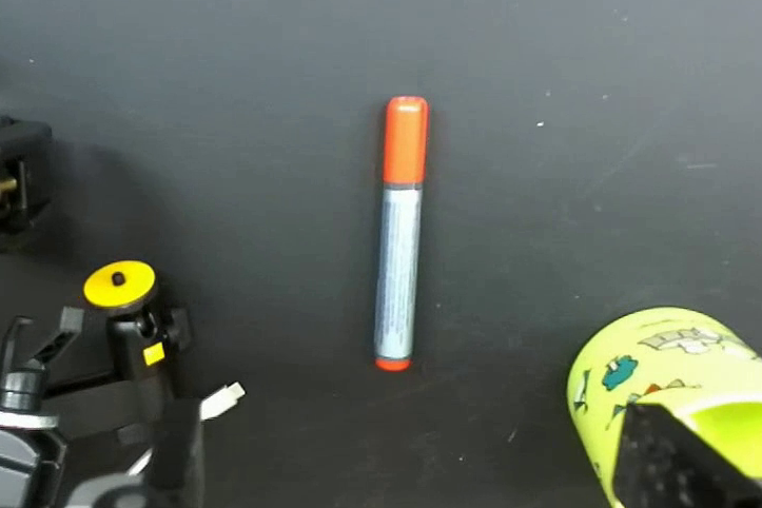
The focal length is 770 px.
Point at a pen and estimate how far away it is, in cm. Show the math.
Position in the image: (398, 236)
Edges: (391, 371), (408, 96)
Apparent span = √((408 − 391)² + (371 − 96)²) = 276 px
Real span ≈ 13.1 cm
Depth = focal length × real span ÷ apparent span = 770 × 13.1 ÷ 276 = 36.5 cm
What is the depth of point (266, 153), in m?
0.37
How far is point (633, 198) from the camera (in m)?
0.35
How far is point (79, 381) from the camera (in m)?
0.39
